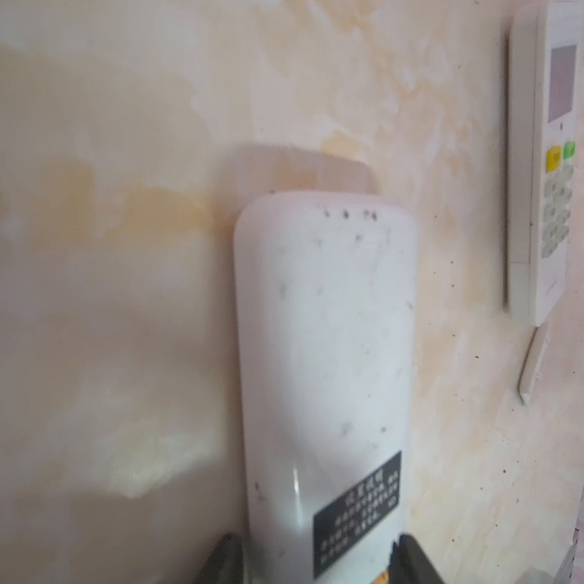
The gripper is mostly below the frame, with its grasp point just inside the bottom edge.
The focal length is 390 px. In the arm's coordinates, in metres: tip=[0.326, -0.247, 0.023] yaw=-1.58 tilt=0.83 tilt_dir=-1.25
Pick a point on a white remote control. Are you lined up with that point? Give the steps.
White remote control: at (546, 42)
Where the gripper would land if it went straight down: (311, 560)
Gap right in the image ≈ 0.126 m
Gap up in the image ≈ 0.138 m
Image right, in the arm's axes = (cos(yaw), sin(yaw)) = (cos(-1.58), sin(-1.58)) = (-0.009, -1.000)
Image up, in the arm's axes = (-sin(yaw), cos(yaw)) = (1.000, -0.009)
Move = gap right × image right + gap up × image up = 0.126 × (-0.009, -1.000) + 0.138 × (1.000, -0.009) = (0.137, -0.127) m
Goal = tip + move = (0.326, -0.247) + (0.137, -0.127) = (0.463, -0.374) m
Distance to move = √(0.137² + (-0.127)²) = 0.187 m
Lined up (within 0.02 m)? 0.187 ≥ 0.02, so no
